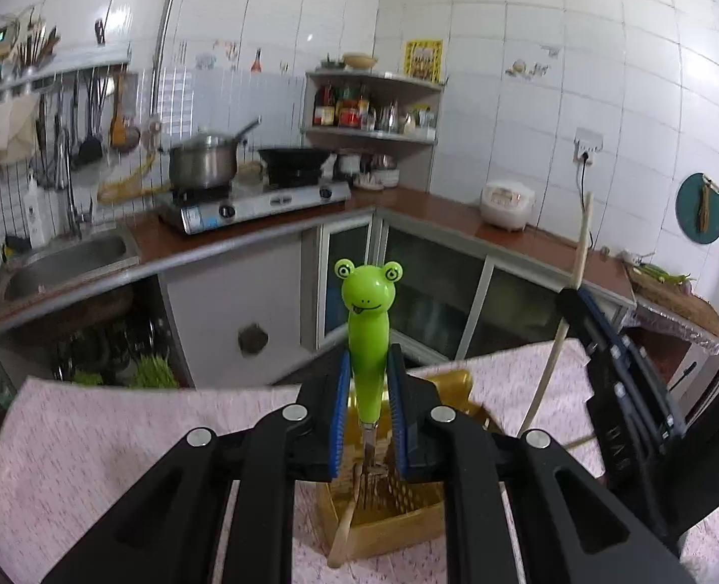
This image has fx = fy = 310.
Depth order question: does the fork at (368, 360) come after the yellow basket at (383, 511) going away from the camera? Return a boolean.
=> false
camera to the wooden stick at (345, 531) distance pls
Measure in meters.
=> 0.144 meters
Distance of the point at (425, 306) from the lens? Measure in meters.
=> 1.342 meters
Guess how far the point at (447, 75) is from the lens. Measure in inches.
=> 53.5 inches
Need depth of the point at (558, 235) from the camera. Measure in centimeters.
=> 129.8 centimeters
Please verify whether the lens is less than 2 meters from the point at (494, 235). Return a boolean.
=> true
